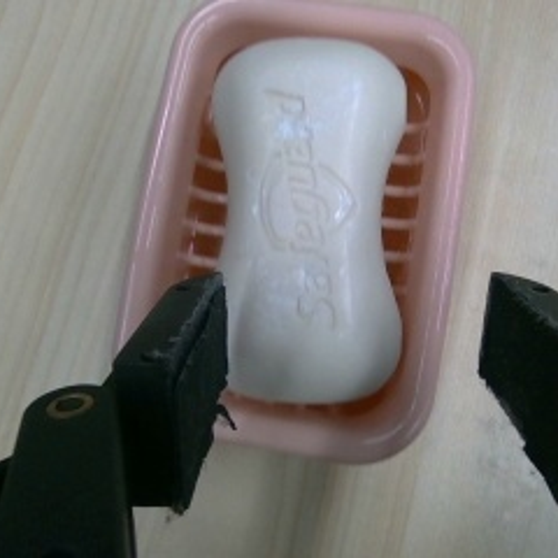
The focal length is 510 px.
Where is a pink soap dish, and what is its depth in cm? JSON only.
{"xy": [354, 433], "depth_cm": 12.8}
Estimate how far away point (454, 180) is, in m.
0.13
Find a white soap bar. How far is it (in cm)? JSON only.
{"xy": [310, 98], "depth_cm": 12.0}
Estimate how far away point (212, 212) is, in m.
0.15
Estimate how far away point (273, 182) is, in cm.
11.8
